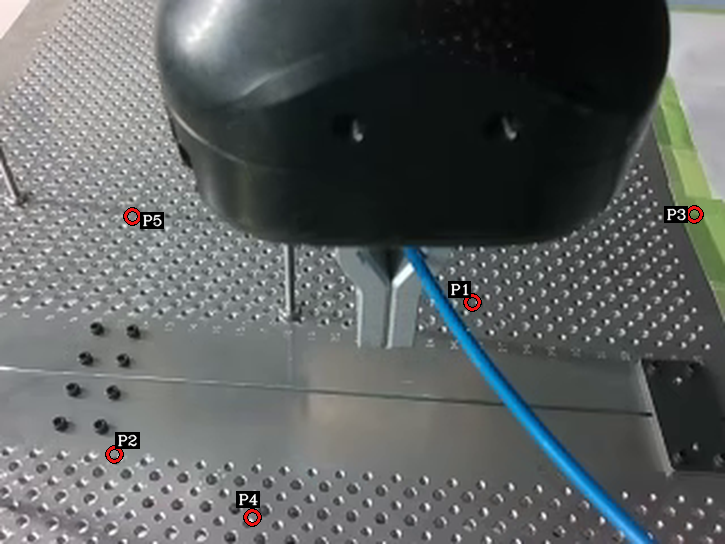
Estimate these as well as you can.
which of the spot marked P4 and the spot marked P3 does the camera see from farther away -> The spot marked P3.
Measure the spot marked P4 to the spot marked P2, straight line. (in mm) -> About 113 mm.
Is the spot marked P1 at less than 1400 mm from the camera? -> Yes.
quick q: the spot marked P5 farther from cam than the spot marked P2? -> Yes.
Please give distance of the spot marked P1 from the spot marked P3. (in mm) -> About 268 mm.
